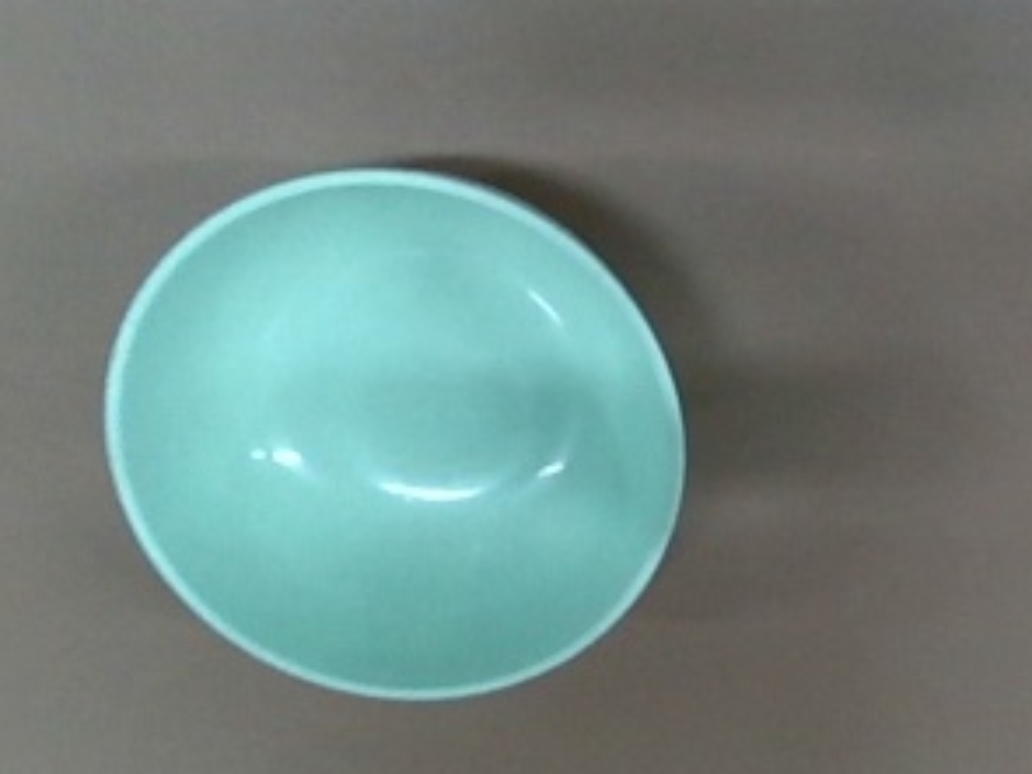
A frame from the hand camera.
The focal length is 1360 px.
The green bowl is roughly 13.6 cm across.
